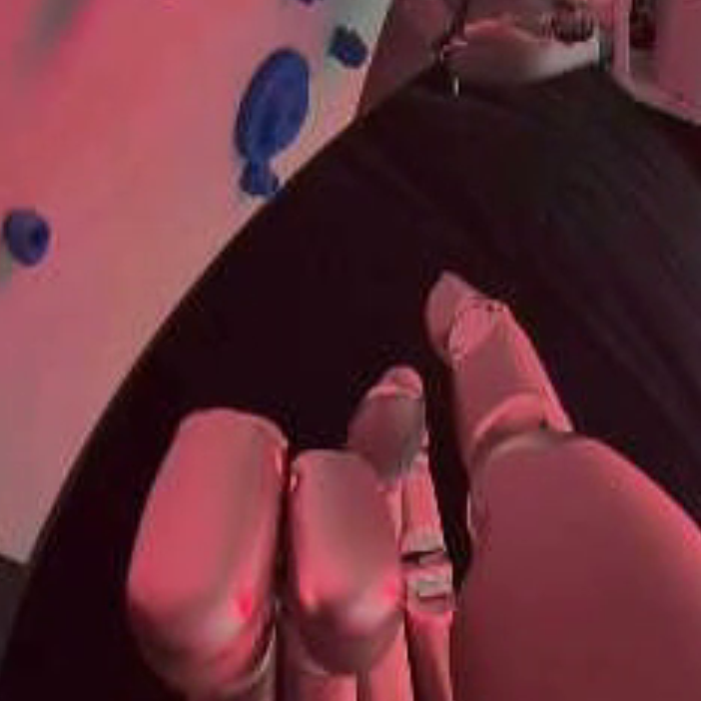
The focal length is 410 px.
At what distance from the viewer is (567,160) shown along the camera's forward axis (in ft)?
3.99

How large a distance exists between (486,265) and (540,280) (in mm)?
170

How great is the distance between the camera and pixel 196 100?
0.651 ft

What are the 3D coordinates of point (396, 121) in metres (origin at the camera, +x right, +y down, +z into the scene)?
(0.086, -0.447, 0.957)

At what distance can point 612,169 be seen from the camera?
1347 millimetres

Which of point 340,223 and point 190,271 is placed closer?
point 190,271

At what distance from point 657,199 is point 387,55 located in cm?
168.9

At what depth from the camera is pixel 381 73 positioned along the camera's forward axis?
0.40 m

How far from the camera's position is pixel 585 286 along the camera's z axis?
0.99m

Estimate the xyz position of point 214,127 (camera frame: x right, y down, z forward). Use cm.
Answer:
(-8.1, -10.3, 22.6)

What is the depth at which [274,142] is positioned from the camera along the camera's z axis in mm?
258

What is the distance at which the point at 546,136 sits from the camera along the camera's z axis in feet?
4.02

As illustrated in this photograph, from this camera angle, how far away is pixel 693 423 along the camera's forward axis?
95.2cm

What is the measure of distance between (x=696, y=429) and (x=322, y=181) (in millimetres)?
1221

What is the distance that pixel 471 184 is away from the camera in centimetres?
96.4

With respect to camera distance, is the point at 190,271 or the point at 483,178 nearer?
the point at 190,271

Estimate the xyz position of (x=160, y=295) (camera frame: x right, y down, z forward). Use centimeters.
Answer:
(-12.2, -3.3, 25.7)

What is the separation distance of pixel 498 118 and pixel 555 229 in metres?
0.35

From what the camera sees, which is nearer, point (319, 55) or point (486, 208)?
point (319, 55)

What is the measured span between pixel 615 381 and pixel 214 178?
3.290ft

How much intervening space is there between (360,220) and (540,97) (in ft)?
3.31
